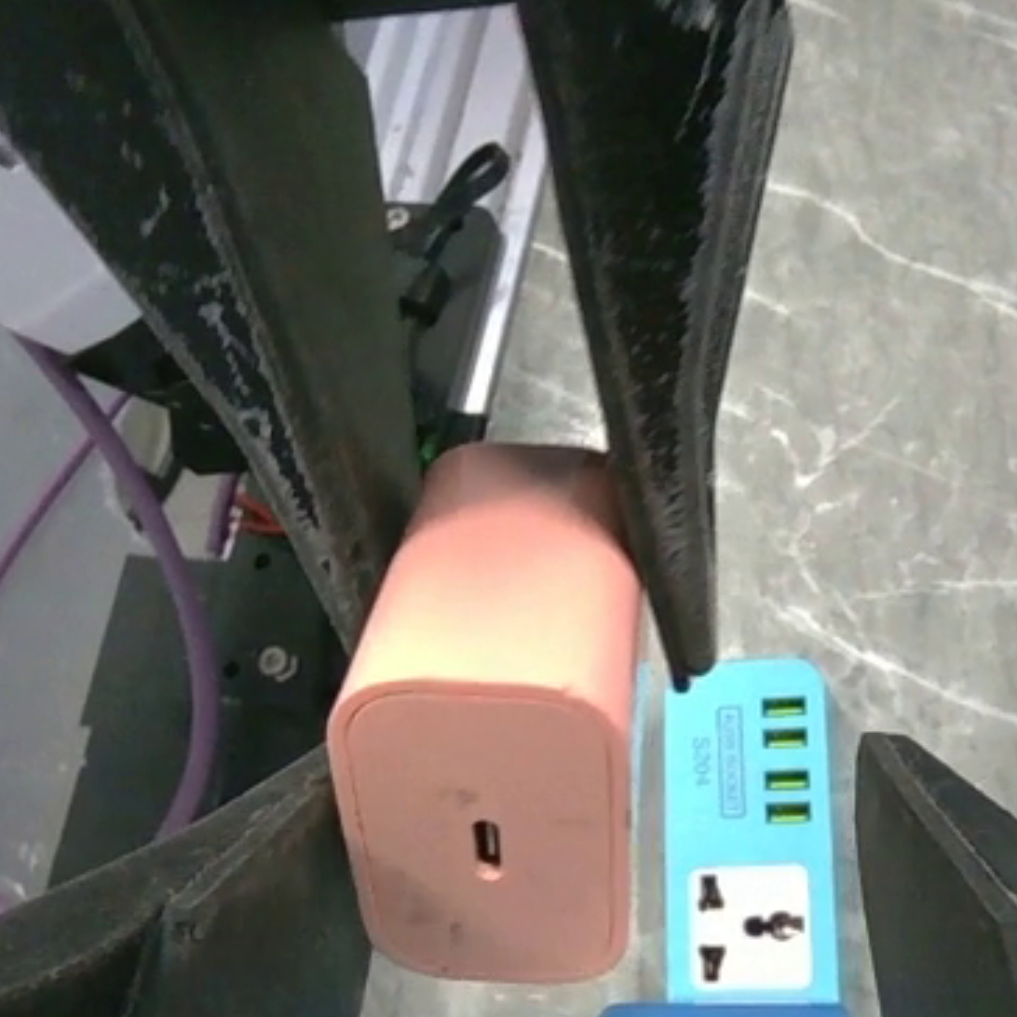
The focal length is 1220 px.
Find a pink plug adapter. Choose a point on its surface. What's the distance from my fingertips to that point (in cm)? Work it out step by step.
Where the fingertips would meet: at (625, 761), depth ≈ 14.9 cm
Pink plug adapter: at (481, 719), depth ≈ 10.6 cm
Ahead = object depth − fingertip depth = 10.6 − 14.9 = -4.3 cm
Right of the fingertips ≈ -1.1 cm
Down from the fingertips ≈ -0.9 cm
Total distance = √(ahead² + right² + down²) = √((-4.3)² + (-1.1)² + (-0.9)²) = 4.5 cm
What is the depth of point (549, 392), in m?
0.443
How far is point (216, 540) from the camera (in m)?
0.446
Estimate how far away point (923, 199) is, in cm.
43.6
